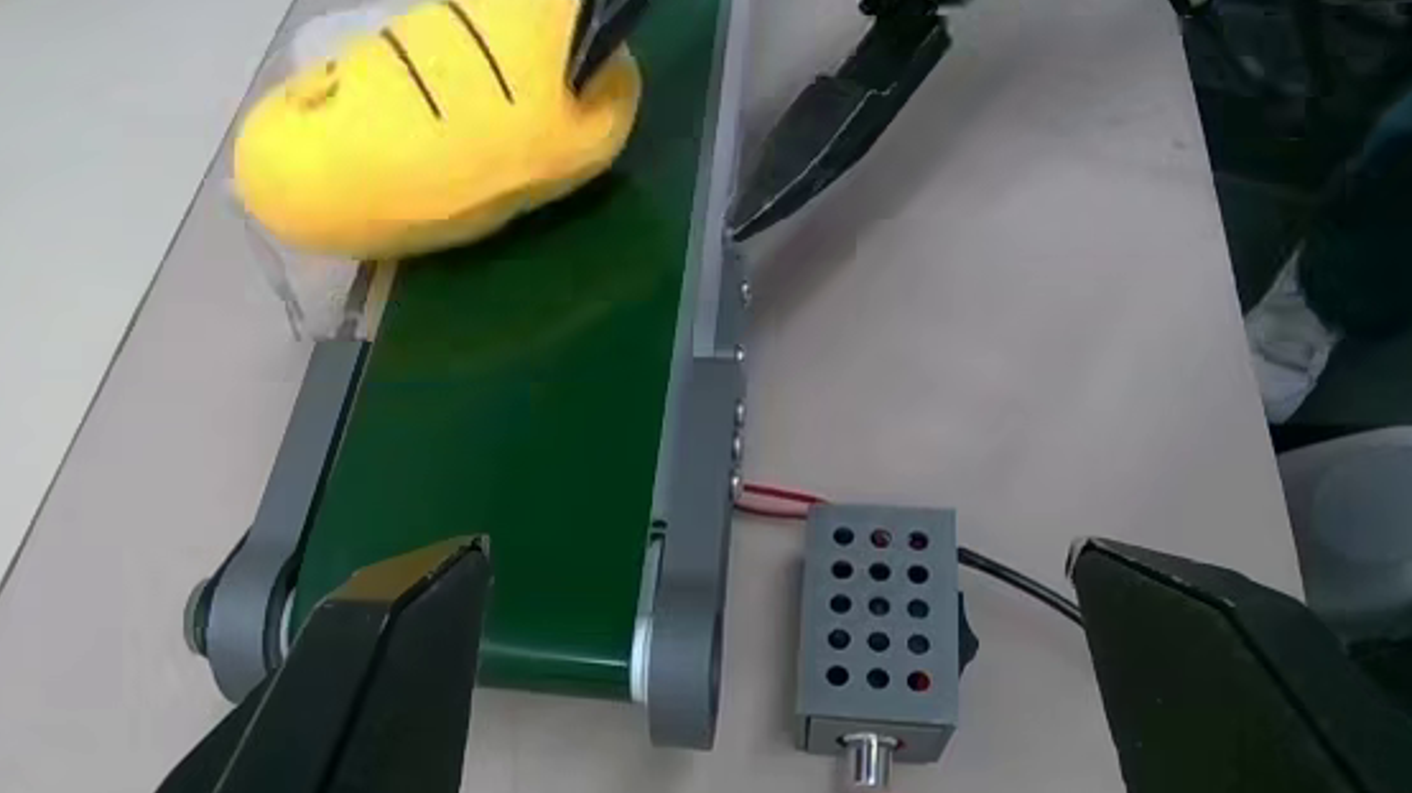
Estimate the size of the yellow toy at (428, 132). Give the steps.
True span ≈ 8.4 cm
Opposite edges: (258, 221), (564, 63)
Span in the image = √((564 - 258)² + (221 - 63)²) = 344 px
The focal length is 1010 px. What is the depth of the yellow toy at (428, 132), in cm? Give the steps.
Depth = focal length · true span / span in the image = 1010 · 8.4 / 344 = 24.7 cm
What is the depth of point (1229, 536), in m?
0.285
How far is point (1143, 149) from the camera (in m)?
0.367
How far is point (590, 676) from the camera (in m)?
0.215
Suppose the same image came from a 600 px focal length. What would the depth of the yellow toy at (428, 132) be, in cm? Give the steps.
Depth = focal length · true span / span in the image = 600 · 8.4 / 344 = 14.7 cm
